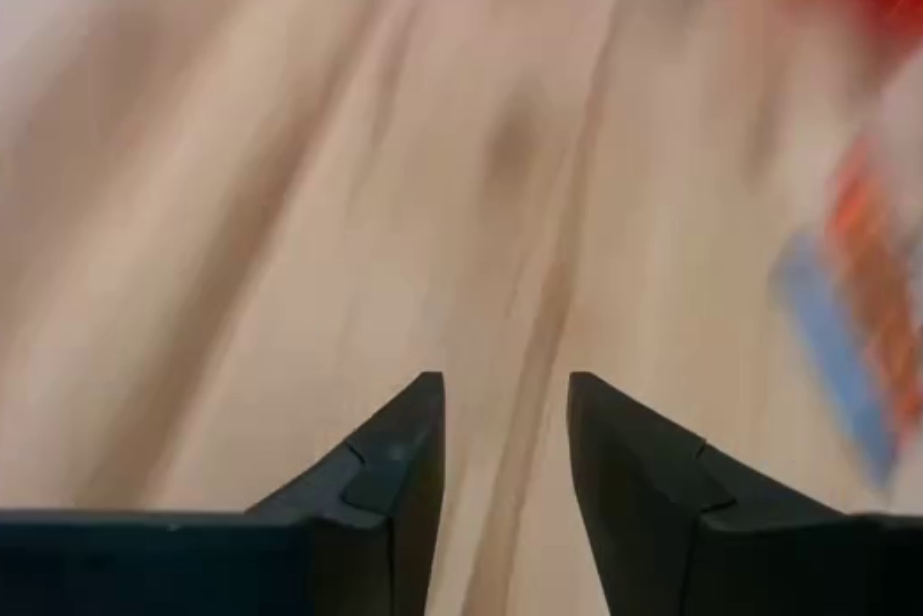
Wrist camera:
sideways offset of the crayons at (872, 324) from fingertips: right 0.156 m
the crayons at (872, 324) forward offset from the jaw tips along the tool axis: 0.116 m
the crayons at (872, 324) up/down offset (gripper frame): down 0.031 m
